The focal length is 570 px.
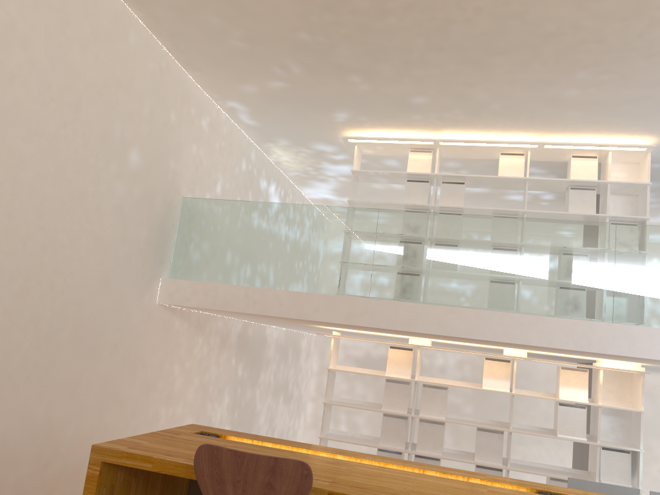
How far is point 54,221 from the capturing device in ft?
12.1

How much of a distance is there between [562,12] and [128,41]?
3.09m

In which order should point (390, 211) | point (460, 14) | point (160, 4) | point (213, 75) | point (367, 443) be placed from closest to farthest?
1. point (460, 14)
2. point (160, 4)
3. point (390, 211)
4. point (213, 75)
5. point (367, 443)

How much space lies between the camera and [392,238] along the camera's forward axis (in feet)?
15.4

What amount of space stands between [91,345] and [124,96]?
73.6 inches

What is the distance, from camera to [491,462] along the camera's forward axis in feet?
17.1

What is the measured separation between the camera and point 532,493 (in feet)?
6.92

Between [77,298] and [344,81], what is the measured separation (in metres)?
2.77

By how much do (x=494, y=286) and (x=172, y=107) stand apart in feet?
10.1

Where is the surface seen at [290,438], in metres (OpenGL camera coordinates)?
(-0.63, -3.04, -9.08)

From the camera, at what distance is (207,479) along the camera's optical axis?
178 centimetres

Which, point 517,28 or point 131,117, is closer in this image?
point 517,28

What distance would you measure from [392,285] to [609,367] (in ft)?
7.20

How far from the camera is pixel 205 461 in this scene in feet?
5.85

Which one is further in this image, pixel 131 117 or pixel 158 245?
pixel 158 245

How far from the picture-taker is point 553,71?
4.37 metres

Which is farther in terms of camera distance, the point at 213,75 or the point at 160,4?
the point at 213,75

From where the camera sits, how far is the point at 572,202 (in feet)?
18.2

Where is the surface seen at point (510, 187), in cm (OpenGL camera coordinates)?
(186, 62, -589)

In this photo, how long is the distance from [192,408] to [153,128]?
2.81 m

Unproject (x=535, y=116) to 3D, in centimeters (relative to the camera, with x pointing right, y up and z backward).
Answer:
(184, 118, -514)

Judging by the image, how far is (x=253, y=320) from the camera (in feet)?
21.2

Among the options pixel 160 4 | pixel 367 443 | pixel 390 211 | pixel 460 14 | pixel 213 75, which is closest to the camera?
pixel 460 14
